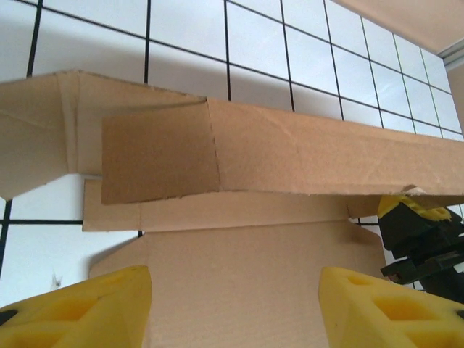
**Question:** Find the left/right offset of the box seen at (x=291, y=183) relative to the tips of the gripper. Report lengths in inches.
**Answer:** Right by 1.1 inches.

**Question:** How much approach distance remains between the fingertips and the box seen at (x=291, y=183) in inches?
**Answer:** About 2.2 inches.

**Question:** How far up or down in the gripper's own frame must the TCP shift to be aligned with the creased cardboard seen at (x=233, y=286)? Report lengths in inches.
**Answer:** Down by 6.1 inches.

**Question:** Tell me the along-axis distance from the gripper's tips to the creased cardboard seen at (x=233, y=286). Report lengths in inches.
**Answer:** About 5.5 inches.

